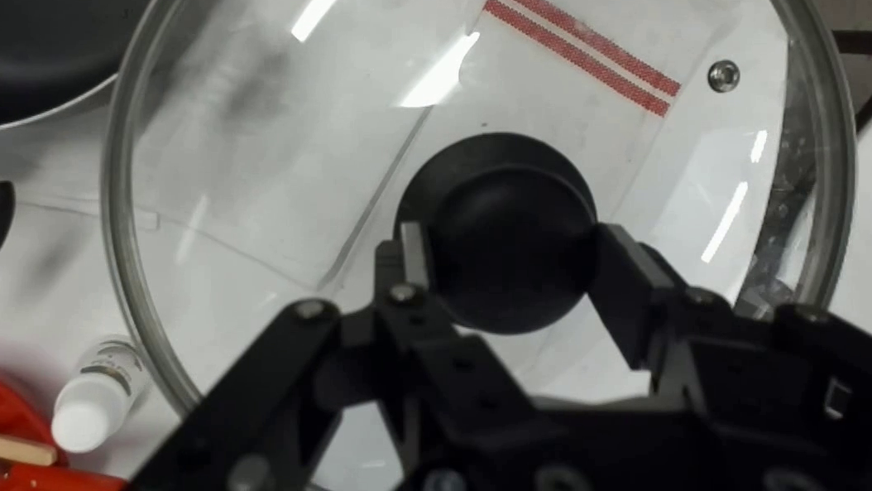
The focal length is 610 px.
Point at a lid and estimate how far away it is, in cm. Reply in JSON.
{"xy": [383, 28], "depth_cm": 36.8}
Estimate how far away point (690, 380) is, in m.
0.10
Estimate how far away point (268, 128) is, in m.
0.37
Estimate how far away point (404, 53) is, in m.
0.37
